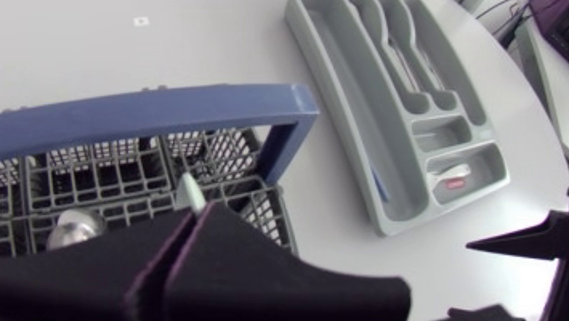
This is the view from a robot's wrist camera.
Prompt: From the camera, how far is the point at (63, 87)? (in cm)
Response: 33.3

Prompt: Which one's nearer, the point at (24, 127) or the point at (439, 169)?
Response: point at (24, 127)

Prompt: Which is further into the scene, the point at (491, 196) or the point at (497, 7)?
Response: point at (497, 7)

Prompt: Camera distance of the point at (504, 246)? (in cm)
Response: 23.1

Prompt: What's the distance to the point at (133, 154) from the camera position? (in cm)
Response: 21.1

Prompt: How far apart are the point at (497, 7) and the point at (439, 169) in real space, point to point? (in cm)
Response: 107.5

